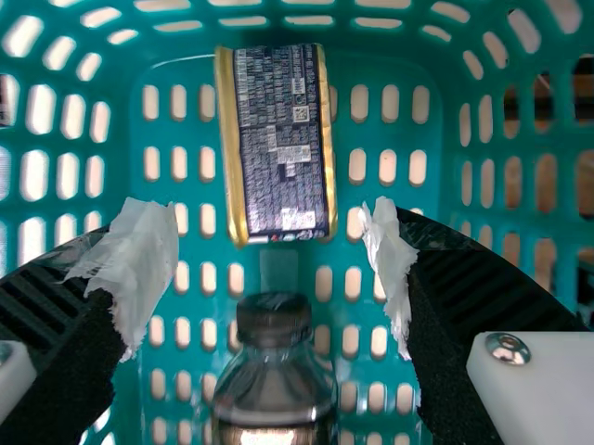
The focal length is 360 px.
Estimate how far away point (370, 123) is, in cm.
21.1
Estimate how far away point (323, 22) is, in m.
0.181
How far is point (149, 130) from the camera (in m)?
0.218
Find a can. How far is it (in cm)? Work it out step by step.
Pixel: (284, 143)
Endpoints: (269, 46), (283, 240)
Span in the image = √((283 − 269)² + (240 − 46)²) = 195 px
True span ≈ 9.2 cm
Depth = focal length × true span / span in the image = 360 × 9.2 / 195 = 17.0 cm
